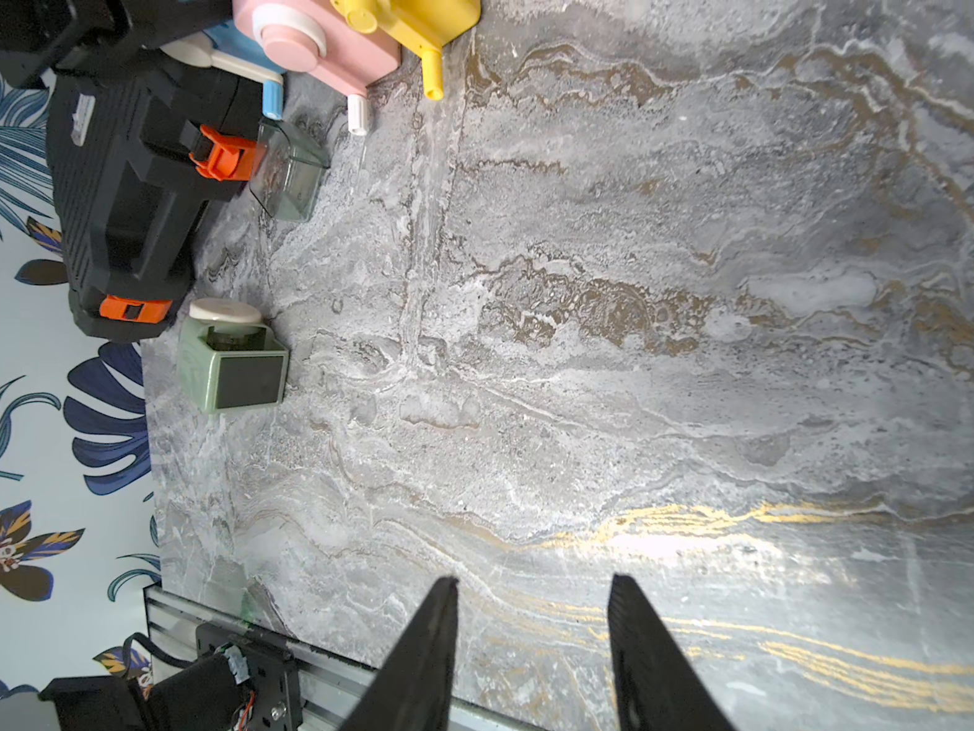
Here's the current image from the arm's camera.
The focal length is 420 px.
Sideways move to line up with the green sharpener, please.
Left by 230 mm.
Along the approach axis only, how far from the fingertips to the green sharpener?
218 mm.
